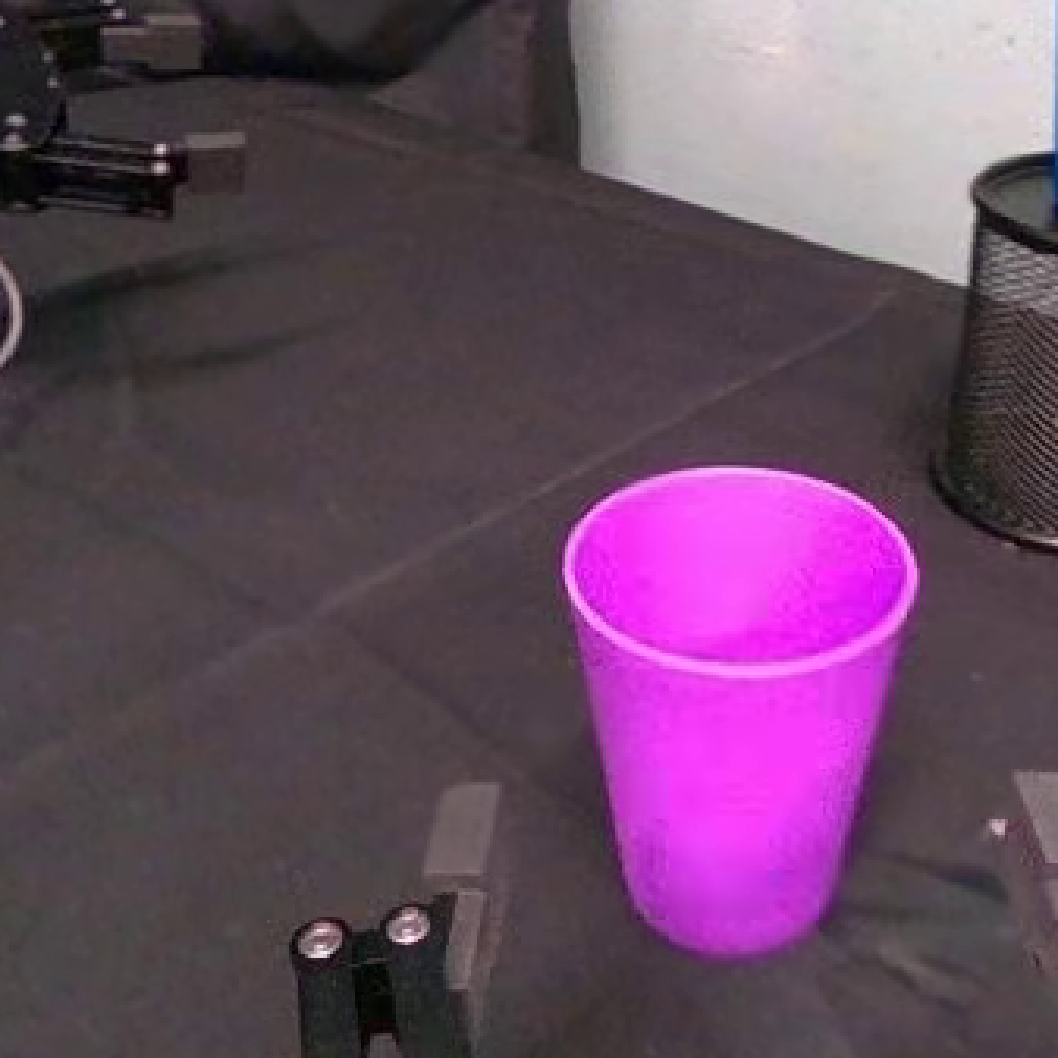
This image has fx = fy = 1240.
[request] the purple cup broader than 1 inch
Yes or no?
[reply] Yes
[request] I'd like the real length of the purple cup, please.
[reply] About 3.7 inches
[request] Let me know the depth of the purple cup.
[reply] About 7.7 inches
